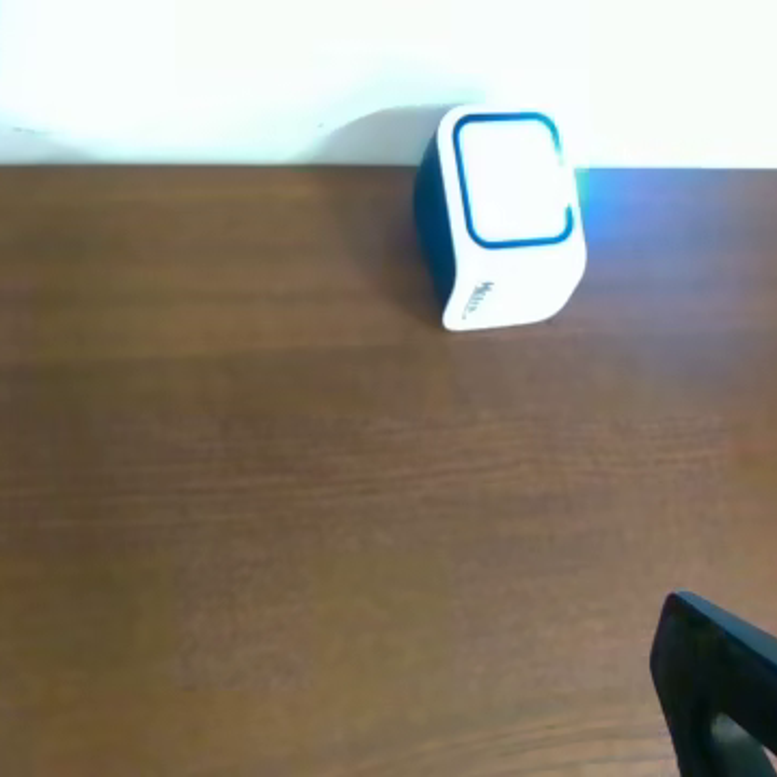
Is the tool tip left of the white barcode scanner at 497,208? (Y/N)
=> Y
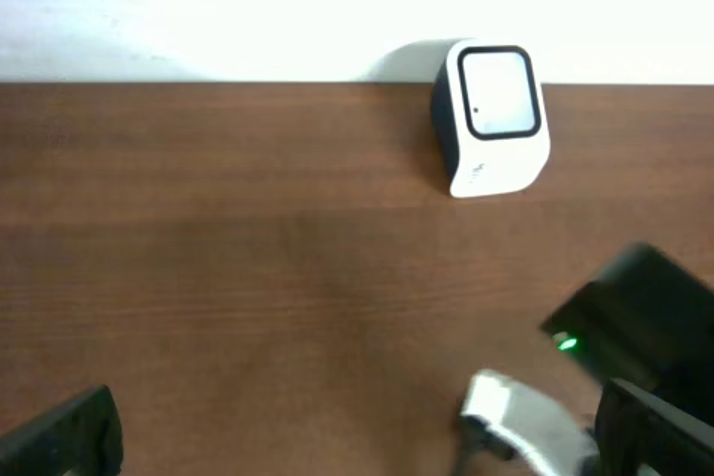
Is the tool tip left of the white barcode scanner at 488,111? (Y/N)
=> Y
